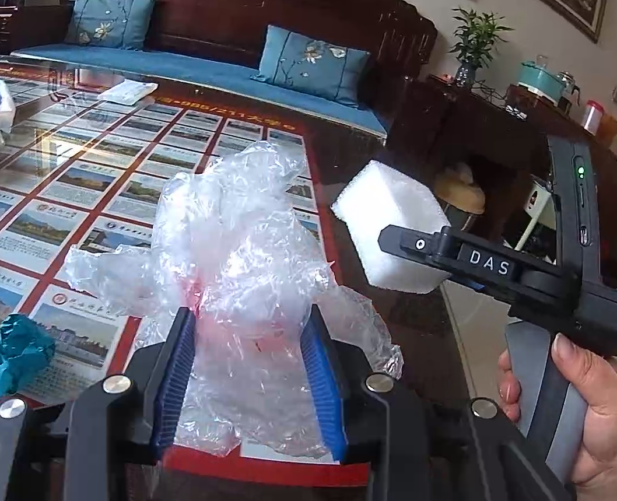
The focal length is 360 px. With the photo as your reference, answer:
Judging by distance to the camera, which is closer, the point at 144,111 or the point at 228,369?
the point at 228,369

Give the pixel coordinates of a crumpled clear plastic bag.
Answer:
(239,258)

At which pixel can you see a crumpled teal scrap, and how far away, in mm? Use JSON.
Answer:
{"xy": [12, 355], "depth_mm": 150}

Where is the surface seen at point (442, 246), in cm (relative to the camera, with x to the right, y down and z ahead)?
(7.0, -0.1, 17.8)

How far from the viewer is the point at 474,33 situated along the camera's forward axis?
1.492 m

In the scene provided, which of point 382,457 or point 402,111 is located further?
point 402,111

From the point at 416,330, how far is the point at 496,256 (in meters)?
0.189

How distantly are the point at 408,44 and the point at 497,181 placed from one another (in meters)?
0.823

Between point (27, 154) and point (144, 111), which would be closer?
point (27, 154)

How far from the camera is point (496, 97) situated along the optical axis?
154.0 centimetres

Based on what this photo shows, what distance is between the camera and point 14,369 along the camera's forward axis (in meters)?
0.143

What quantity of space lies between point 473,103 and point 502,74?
0.619m

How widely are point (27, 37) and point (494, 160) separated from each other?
7.668 feet

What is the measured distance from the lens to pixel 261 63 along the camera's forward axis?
1.541 metres

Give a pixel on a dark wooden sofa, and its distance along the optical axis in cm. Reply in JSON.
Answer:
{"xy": [246, 13], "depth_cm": 151.1}

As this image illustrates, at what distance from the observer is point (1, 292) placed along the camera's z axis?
19.9cm

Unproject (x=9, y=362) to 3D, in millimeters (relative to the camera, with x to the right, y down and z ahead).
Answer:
(-164, 68, 143)

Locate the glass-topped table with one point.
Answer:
[398,311]

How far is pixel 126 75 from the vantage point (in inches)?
31.33

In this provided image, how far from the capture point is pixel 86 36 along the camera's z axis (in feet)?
4.549

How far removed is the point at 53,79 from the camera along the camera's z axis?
0.620m
